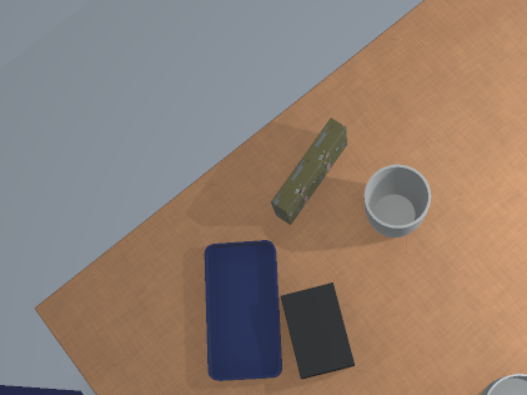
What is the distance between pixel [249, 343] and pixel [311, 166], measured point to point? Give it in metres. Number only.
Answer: 0.279
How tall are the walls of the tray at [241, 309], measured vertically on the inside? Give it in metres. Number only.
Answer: 0.017
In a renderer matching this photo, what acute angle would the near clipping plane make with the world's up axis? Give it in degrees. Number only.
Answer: 73
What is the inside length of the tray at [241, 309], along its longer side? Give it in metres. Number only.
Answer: 0.201
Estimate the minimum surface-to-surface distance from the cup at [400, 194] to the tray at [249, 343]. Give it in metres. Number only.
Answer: 0.146
